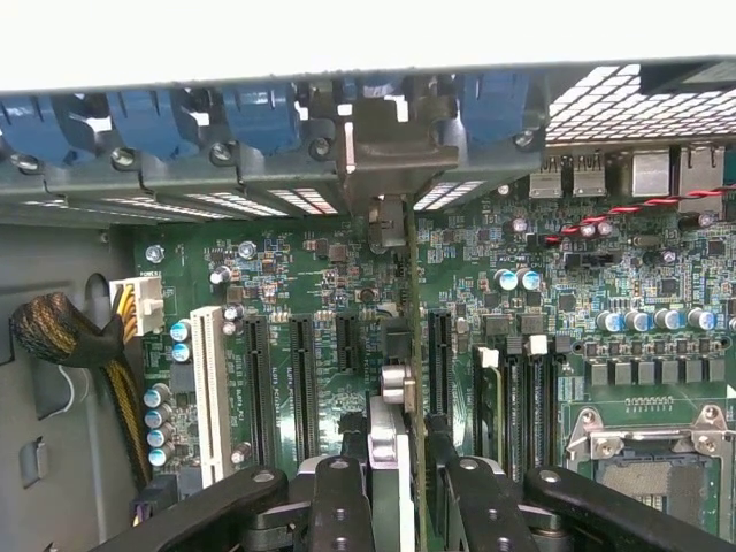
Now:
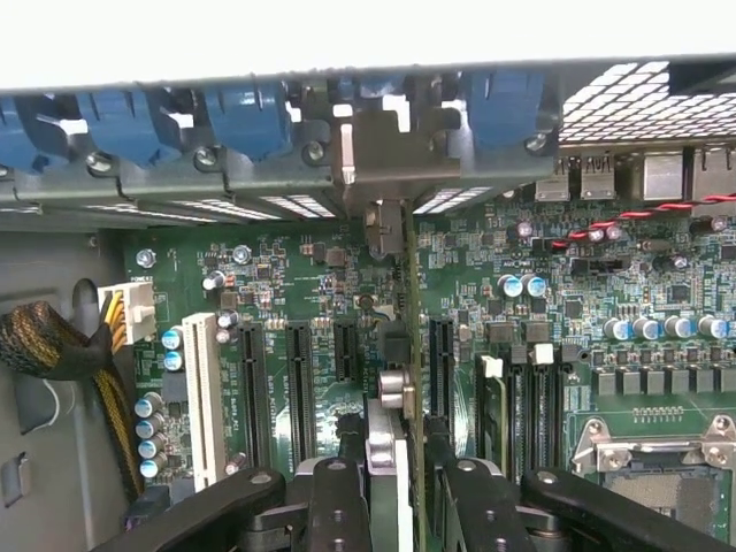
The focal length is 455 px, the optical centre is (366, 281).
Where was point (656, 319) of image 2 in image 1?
[646, 311]
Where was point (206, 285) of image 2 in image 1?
[213, 280]
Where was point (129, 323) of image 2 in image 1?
[139, 316]
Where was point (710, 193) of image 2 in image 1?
[694, 189]
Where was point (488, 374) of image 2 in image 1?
[484, 364]
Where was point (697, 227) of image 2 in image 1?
[685, 223]
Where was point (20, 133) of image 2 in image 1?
[55, 130]
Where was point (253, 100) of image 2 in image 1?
[266, 100]
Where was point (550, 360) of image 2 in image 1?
[544, 351]
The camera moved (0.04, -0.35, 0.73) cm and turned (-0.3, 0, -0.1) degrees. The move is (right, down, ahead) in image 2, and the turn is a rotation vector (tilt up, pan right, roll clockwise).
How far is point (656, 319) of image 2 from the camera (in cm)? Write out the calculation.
Match in image 1: (646, 311)
Lens distortion: small
Corrected for the turn = (646, 311) rotated by (0.3, 0, 0.1) degrees = (646, 309)
Parallax in x = 646 - 656 = -10 px
Pixels from centre = 646 - 366 = 280 px
Depth = (focal length · move right - pixels from centre · move ahead) / parallax = (455 · 0.04 - 280 · 0.73) / (-10) = (18.2 - 204.4) / (-10) = -186.2 / (-10) = 18.6 cm
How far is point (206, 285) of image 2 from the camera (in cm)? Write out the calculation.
Match in image 1: (213, 280)
Lens distortion: small
Corrected for the turn = (213, 280) rotated by (0.3, 0, 0.1) degrees = (213, 277)
Parallax in y = 277 - 285 = -8 px, too small to triangulate
Depth ≈ 18.9 cm
